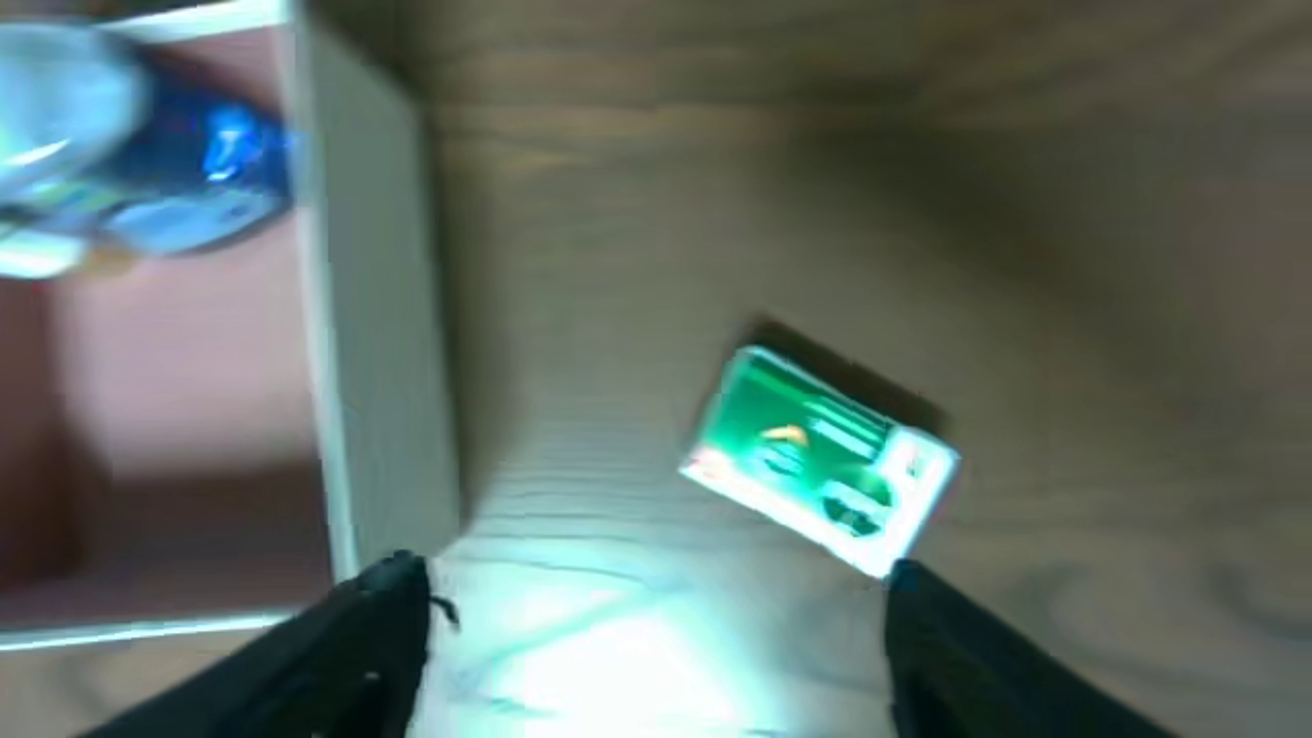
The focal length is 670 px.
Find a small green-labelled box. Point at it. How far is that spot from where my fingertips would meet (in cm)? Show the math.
Where the fingertips would meet: at (648, 610), depth ≈ 9.5 cm
Small green-labelled box: at (800, 452), depth ≈ 24.5 cm
Forward = object depth - fingertip depth = 24.5 - 9.5 = 15.0 cm
Right of the fingertips ≈ 5.6 cm
Down from the fingertips ≈ -0.3 cm
Distance = sqrt(forward^2 + right^2 + down^2) = sqrt(15.0^2 + 5.6^2 + (-0.3)^2) = 16.0 cm
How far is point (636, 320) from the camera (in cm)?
28.2
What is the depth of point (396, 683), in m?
0.08
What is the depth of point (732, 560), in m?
0.28
